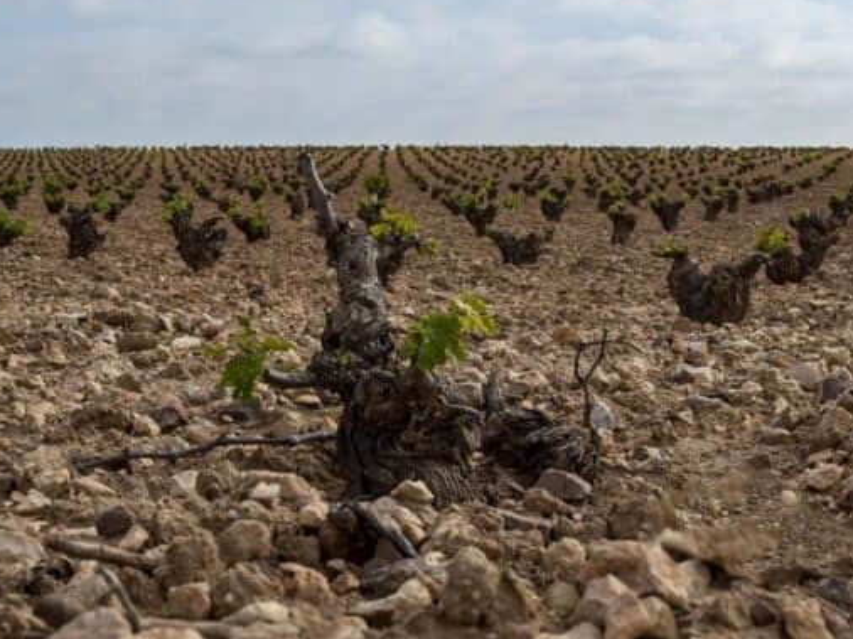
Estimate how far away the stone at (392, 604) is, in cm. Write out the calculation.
Edges: (357, 617), (428, 584)
Real size ≈ 25.2 cm
Size in the image = √((428 − 357)² + (617 − 584)²) = 78 px
Focal length ≈ 1100 px
Depth = focal length × real size / size in the image = 1100 × 25.2 / 78 = 355.4 cm
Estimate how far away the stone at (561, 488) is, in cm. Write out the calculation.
Edges: (537, 479), (591, 494)
Real size ≈ 25.8 cm
Size in the image = √((591 − 537)² + (494 − 479)²) = 56 px
Depth = focal length × real size / size in the image = 1100 × 25.8 / 56 = 506.8 cm
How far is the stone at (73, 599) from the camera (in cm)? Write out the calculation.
Edges: (36, 614), (106, 583)
Real size ≈ 23.9 cm
Size in the image = √((106 − 36)² + (614 − 583)²) = 77 px
Depth = focal length × real size / size in the image = 1100 × 23.9 / 77 = 341.4 cm
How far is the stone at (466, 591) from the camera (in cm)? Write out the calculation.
Edges: (470, 546), (470, 625)
Real size ≈ 25.2 cm
Size in the image = 625 − 546 = 79 px
Depth = focal length × real size / size in the image = 1100 × 25.2 / 79 = 350.9 cm
